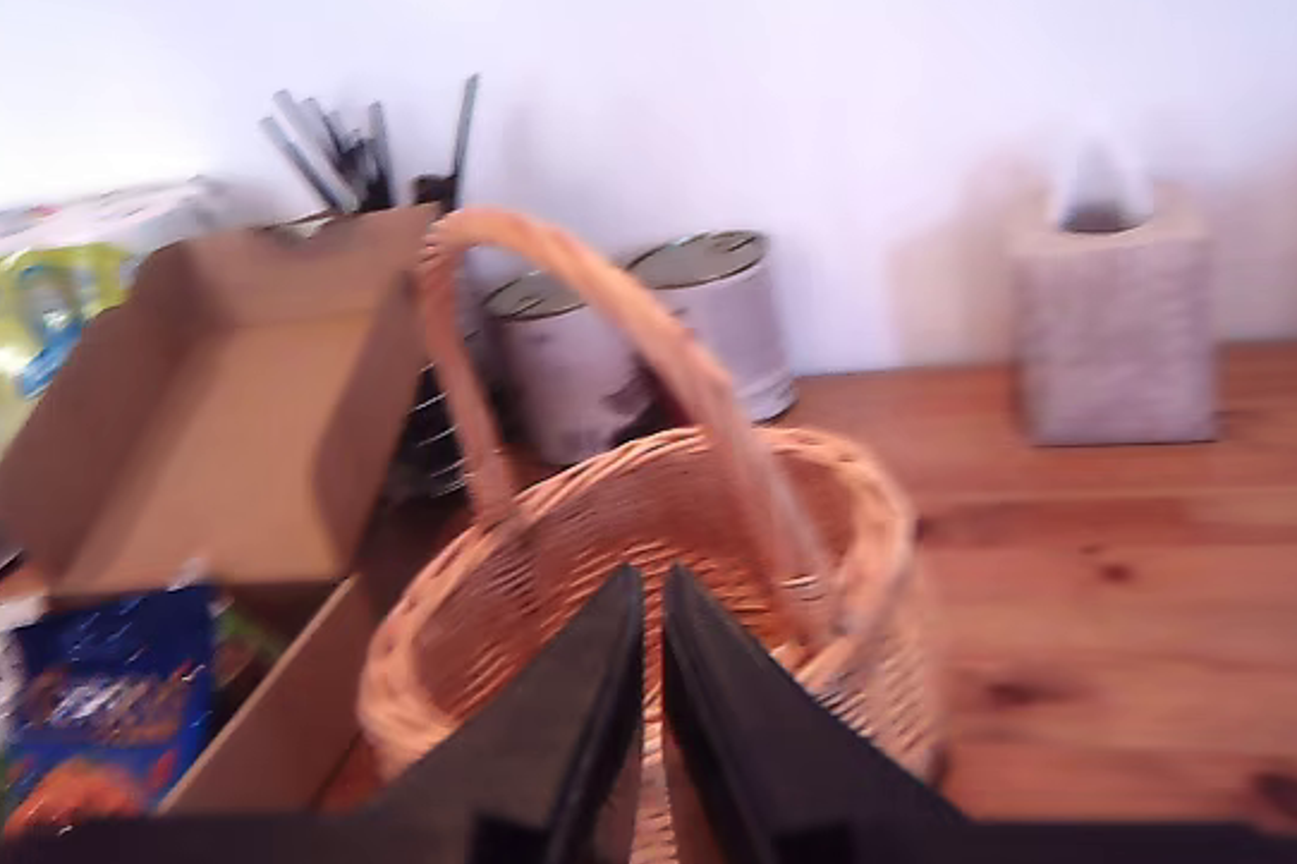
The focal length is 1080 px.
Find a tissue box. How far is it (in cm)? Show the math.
Location: (1111, 317)
Endpoints: (1108, 151), (1115, 443)
Size in pixels = sqrt((1115 - 1108)**2 + (443 - 151)**2) = 292 px
Actual size ~ 16.7 cm
Distance = focal length * actual size / size in pixels = 1080 * 16.7 / 292 = 61.8 cm
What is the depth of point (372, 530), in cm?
73.1
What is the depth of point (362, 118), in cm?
81.4
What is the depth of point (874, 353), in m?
0.792
